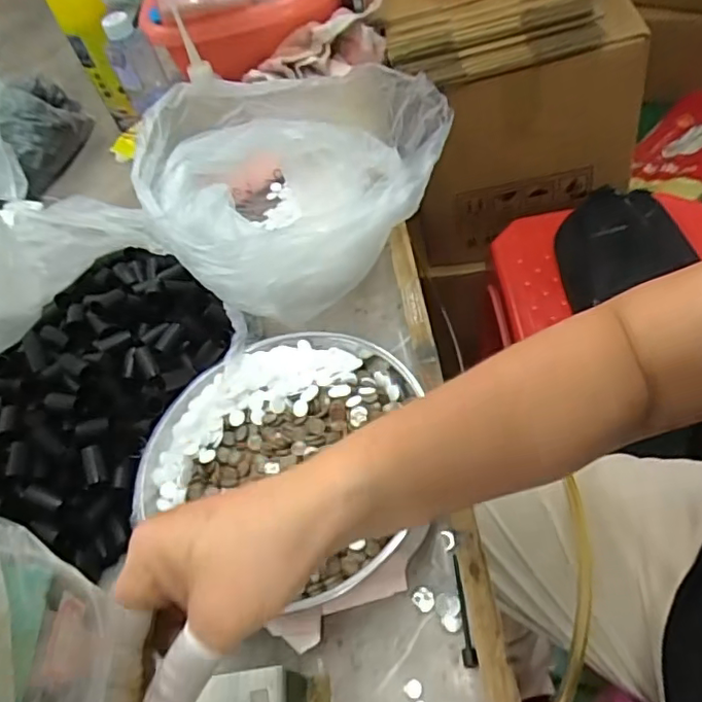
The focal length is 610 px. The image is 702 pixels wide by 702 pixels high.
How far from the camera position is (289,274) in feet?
1.721

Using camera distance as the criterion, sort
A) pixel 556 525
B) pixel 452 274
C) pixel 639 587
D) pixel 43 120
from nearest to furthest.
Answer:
pixel 639 587 < pixel 556 525 < pixel 43 120 < pixel 452 274

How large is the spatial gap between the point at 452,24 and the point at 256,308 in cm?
45.0

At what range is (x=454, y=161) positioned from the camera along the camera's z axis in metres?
0.853

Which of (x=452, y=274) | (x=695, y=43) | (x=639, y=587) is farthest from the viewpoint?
(x=695, y=43)

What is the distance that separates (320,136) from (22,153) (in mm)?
470

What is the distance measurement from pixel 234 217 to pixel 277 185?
19.0 cm

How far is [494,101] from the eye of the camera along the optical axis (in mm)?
775

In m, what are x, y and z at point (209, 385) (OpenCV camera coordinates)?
(-0.121, 0.030, 0.521)

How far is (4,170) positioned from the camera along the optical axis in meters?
0.759

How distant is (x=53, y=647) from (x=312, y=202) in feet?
1.704

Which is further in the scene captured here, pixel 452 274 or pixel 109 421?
pixel 452 274

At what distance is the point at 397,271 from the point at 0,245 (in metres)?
0.323

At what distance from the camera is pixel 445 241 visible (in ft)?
3.175

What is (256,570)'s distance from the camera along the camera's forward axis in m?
0.240

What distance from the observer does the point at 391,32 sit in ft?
2.414

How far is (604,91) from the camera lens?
803mm

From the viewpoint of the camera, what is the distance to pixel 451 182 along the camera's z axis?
889 millimetres

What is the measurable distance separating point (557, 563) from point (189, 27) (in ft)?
2.302

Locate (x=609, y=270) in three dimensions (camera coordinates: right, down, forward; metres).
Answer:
(0.313, -0.098, 0.735)

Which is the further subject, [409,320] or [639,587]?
[409,320]

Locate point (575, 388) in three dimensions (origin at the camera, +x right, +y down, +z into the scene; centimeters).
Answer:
(11.9, 2.0, 32.2)

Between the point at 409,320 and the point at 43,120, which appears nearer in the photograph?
the point at 409,320
